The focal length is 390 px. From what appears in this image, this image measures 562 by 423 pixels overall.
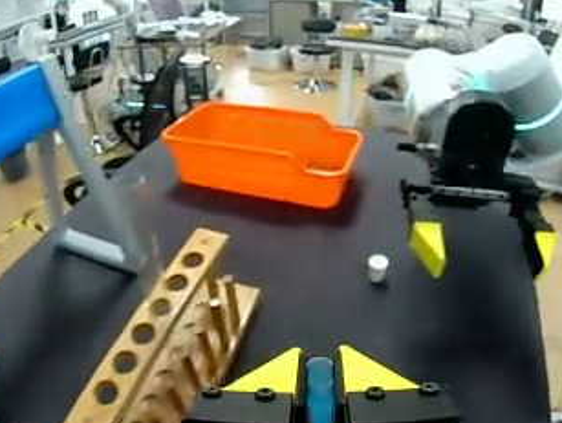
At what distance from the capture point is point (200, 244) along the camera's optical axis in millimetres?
376

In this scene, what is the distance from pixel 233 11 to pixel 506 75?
17.923 ft

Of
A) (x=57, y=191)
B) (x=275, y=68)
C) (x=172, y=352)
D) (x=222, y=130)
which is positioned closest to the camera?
(x=172, y=352)

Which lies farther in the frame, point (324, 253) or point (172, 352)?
point (324, 253)

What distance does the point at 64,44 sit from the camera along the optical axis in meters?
2.514

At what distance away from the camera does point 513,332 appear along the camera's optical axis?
0.360 metres

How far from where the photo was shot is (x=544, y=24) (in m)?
3.350

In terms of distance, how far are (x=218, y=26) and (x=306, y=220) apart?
1.964m

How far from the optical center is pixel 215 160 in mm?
568

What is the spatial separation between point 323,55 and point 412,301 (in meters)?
3.227

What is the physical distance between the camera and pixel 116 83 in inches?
128.91

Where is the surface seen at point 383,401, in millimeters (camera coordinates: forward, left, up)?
(80, -23, -44)

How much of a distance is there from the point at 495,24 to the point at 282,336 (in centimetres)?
468.9

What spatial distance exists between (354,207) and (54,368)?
45.1 cm

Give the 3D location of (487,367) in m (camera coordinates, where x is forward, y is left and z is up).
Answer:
(0.331, -0.205, -0.160)

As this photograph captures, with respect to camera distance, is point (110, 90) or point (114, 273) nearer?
point (114, 273)

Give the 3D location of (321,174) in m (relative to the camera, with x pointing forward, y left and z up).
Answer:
(0.517, -0.054, 0.049)

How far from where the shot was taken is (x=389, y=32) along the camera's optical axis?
5.463 ft

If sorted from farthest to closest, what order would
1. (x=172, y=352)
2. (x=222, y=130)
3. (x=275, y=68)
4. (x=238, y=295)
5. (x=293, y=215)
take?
(x=275, y=68)
(x=222, y=130)
(x=293, y=215)
(x=238, y=295)
(x=172, y=352)

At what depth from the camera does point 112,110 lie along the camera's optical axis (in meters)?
2.859

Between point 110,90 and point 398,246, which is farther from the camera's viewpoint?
point 110,90

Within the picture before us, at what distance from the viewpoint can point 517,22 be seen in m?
3.476

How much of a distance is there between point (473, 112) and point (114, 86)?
369.2 centimetres
